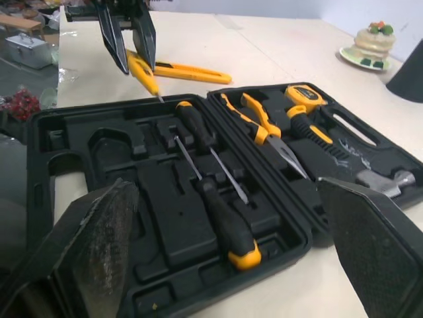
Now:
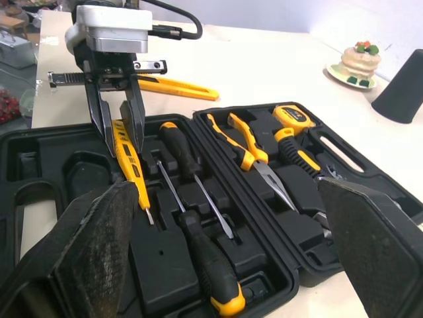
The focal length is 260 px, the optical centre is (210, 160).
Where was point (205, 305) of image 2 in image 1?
[223, 262]
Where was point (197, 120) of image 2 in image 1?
[212, 99]
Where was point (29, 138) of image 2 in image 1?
[56, 116]
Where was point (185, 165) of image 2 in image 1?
[201, 139]
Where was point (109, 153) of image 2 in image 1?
[129, 129]
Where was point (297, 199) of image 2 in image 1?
[309, 169]
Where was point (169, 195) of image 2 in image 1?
[187, 165]
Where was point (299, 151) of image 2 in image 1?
[311, 126]
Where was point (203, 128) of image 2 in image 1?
[218, 107]
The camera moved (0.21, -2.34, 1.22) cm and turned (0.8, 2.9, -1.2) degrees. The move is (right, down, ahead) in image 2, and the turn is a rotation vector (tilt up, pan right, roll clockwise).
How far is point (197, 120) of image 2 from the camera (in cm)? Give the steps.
In image 1: (212, 99)
Lens distortion: small
Corrected for the turn = (212, 99) rotated by (-0.8, -2.9, 1.2) degrees = (200, 103)
Disparity in y = 103 - 120 = -17 px
Pixels from centre = 103 - 160 = -57 px
Depth = (focal length * move down - pixels from centre * move ahead) / disparity = (260 * (-2.34) - (-57) * 1.22) / (-17) = (-608.4 - (-69.54)) / (-17) = -538.86 / (-17) = 31.7 cm
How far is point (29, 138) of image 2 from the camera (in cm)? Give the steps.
In image 1: (56, 116)
Lens distortion: small
Corrected for the turn = (56, 116) rotated by (-0.8, -2.9, 1.2) degrees = (39, 115)
Disparity in y = 115 - 138 = -23 px
Pixels from centre = 115 - 160 = -45 px
Depth = (focal length * move down - pixels from centre * move ahead) / disparity = (260 * (-2.34) - (-45) * 1.22) / (-23) = (-608.4 - (-54.9)) / (-23) = -553.5 / (-23) = 24.1 cm
